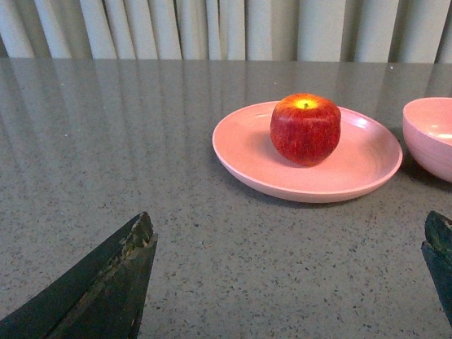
Suppose the arm on whichever side of the frame is closer handles the apple near x=304, y=129. Is that the left-side arm?

no

Cutting the print down the middle and keeping only the right piece, would you still have most of the apple near x=304, y=129?

yes

